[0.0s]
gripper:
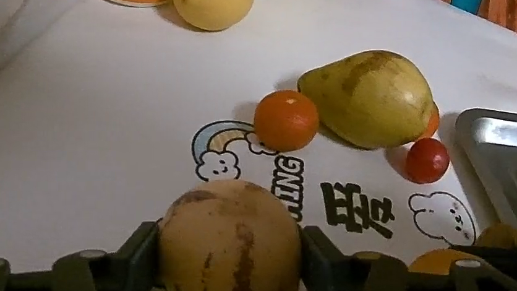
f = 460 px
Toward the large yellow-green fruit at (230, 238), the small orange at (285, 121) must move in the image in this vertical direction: down.
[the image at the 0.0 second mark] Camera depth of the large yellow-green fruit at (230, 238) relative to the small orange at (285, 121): closer.
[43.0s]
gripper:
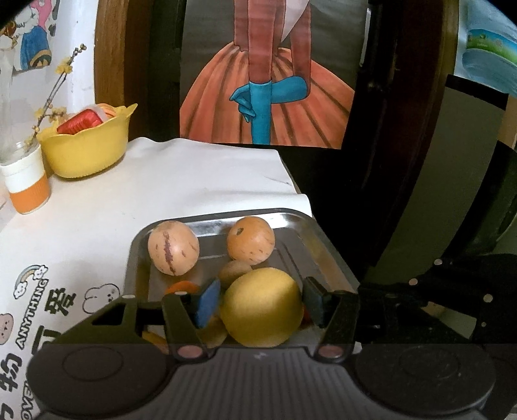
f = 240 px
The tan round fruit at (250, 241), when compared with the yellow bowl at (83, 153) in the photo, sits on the right.
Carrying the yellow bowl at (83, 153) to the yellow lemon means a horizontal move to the right in the frame.
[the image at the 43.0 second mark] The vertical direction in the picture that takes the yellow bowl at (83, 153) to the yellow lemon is down.
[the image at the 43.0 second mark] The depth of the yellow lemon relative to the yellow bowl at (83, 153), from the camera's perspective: closer.
